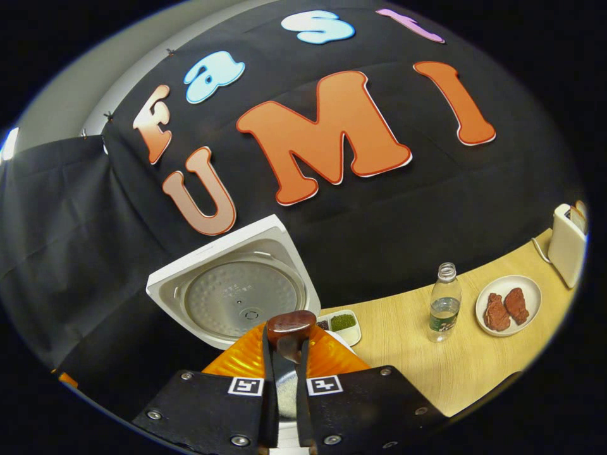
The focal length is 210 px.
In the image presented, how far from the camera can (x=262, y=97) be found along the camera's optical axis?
44.6 centimetres

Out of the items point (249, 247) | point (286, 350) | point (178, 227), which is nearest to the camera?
point (286, 350)

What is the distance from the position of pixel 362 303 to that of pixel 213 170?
669 mm

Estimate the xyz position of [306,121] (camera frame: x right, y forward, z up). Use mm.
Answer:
(15, 463, 314)

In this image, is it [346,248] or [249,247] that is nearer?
[249,247]

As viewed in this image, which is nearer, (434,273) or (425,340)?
(425,340)

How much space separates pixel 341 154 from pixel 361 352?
0.56 metres

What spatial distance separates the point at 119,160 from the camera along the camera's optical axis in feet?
2.01

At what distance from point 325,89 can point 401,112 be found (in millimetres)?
205

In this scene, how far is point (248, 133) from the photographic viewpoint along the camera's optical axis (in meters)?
0.50

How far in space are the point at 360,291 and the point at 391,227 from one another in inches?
10.65

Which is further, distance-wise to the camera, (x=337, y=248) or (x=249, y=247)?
(x=337, y=248)

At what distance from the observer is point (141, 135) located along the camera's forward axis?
547 millimetres

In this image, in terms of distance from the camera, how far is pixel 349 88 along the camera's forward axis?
1.305ft

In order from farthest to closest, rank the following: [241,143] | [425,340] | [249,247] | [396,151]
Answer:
[241,143] → [396,151] → [425,340] → [249,247]

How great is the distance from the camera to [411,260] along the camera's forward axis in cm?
55.2

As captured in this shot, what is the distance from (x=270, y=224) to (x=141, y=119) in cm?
82.9

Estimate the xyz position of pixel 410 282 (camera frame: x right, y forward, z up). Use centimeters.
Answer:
(35.7, 58.0, -19.9)

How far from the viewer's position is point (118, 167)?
627 mm

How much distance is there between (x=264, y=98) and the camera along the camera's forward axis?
446mm

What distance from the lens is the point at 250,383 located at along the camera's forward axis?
5.9 cm

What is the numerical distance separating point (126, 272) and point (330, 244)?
0.79 m

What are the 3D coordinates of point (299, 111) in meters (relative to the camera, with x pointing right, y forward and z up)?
(-0.001, 0.452, 0.347)
